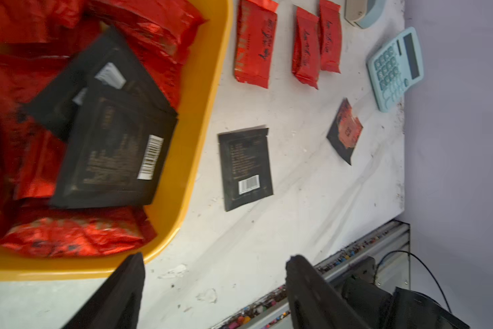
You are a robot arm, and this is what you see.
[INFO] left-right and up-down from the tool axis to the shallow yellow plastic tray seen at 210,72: Left by 1cm, up by 5cm.
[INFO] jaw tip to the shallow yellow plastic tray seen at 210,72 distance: 14cm.
